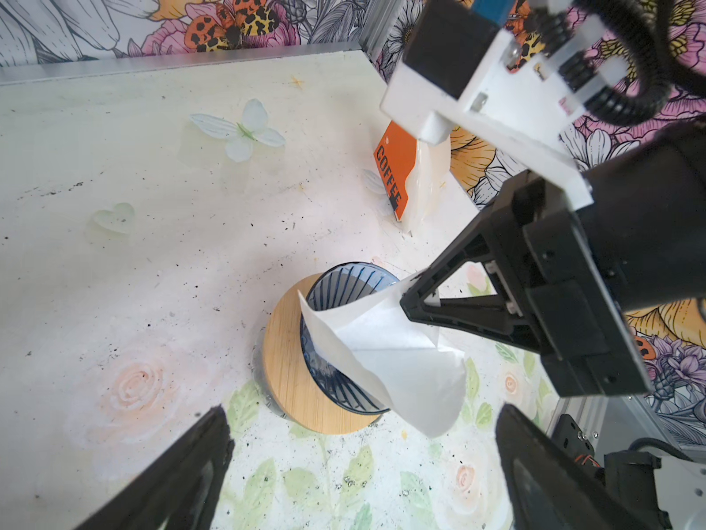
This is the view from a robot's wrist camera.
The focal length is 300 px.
- lens-to-pixel x=576, y=328 distance (cm): 9.7
- sensor-to-pixel x=519, y=236 distance (cm): 11.8
- farther target (pixel x=384, y=247, pixel x=298, y=449): pixel x=384, y=247
